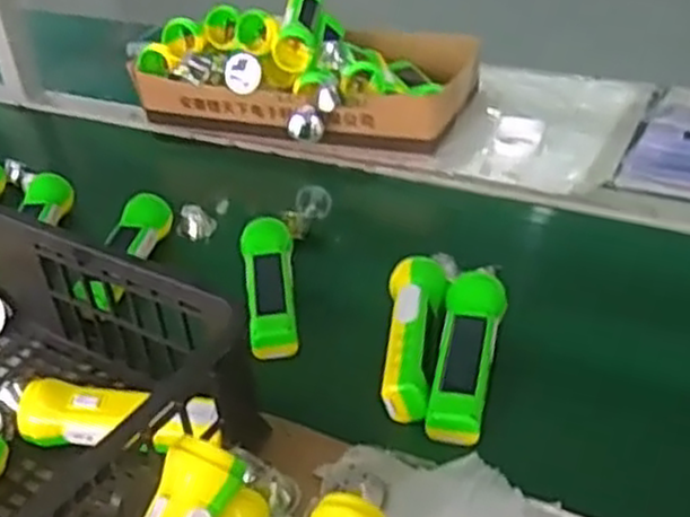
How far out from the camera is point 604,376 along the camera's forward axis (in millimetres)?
1385

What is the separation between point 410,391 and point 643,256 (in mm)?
812

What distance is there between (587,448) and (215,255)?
818 mm

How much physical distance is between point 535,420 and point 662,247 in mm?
373

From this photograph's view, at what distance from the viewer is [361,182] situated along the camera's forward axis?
38.31 inches

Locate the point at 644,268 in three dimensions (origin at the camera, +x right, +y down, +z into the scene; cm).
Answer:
(46.4, 1.7, 132.5)

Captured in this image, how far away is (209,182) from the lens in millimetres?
1073

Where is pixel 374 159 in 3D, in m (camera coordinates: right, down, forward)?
(0.031, -0.108, 0.927)

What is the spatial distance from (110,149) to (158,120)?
125 millimetres

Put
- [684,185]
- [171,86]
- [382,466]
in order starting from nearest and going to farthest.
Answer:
[382,466] → [684,185] → [171,86]

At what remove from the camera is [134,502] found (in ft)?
1.643

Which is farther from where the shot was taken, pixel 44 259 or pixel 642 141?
pixel 642 141

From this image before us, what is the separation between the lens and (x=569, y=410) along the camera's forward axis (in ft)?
4.680

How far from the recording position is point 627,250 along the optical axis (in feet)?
4.411

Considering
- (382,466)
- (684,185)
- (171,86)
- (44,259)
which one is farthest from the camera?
(171,86)

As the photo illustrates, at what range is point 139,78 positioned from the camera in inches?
38.81

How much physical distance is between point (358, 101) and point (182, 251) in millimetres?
253

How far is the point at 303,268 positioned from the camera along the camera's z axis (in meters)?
0.995

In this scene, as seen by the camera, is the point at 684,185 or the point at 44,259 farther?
the point at 684,185

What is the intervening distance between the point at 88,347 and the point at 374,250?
414mm

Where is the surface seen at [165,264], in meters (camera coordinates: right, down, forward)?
(-0.189, 0.007, 0.864)

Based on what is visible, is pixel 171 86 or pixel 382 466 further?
pixel 171 86

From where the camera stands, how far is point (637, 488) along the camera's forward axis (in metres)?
1.323
